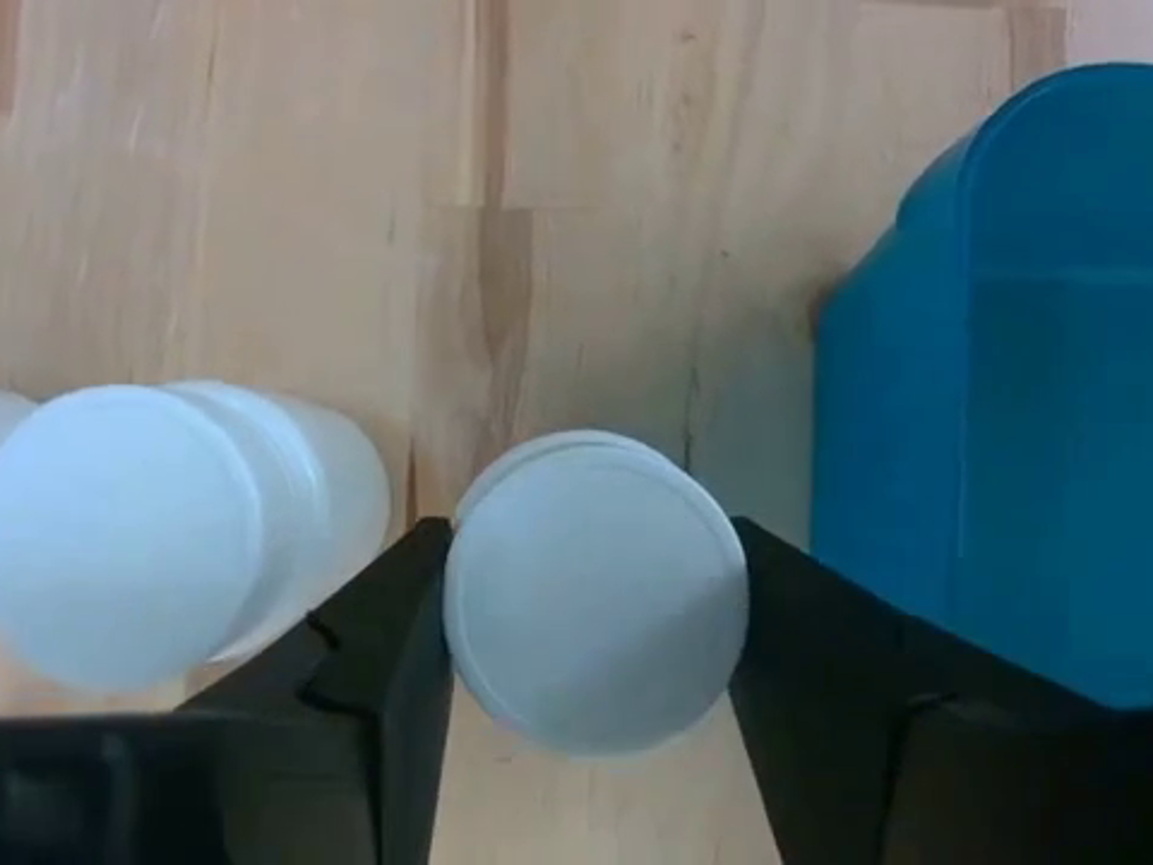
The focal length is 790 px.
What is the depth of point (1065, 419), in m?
0.160
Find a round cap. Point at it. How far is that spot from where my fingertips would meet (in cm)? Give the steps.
Where the fingertips would meet: pixel (603, 559), depth ≈ 10.9 cm
Round cap: pixel (596, 580), depth ≈ 9.0 cm
Ahead = object depth - fingertip depth = 9.0 - 10.9 = -1.9 cm
Right of the fingertips ≈ -0.3 cm
Down from the fingertips ≈ -0.1 cm
Straight-line distance = sqrt(ahead^2 + right^2 + down^2) = sqrt((-1.9)^2 + (-0.3)^2 + (-0.1)^2) = 1.9 cm
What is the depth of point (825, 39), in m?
0.164
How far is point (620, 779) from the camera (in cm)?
16.1
